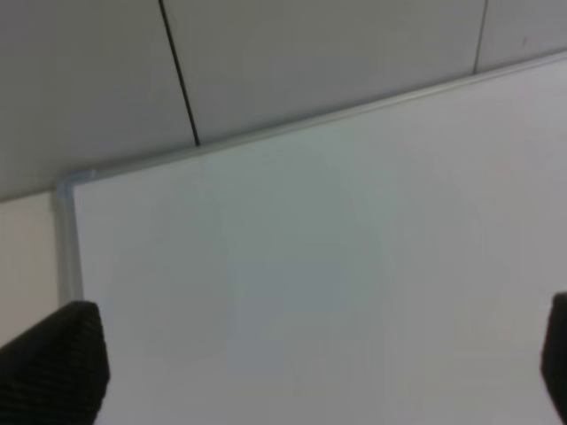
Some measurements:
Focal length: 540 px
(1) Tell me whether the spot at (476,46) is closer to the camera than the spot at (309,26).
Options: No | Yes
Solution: No
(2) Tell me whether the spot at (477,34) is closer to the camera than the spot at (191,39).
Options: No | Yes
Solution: No
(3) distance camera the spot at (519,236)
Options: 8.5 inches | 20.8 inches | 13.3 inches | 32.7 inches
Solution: 20.8 inches
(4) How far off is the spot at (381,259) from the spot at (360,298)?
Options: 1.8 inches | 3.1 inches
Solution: 1.8 inches
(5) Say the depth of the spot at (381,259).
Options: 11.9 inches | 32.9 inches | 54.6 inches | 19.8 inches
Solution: 19.8 inches
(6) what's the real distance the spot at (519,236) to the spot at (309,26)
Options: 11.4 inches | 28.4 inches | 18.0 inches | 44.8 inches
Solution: 11.4 inches
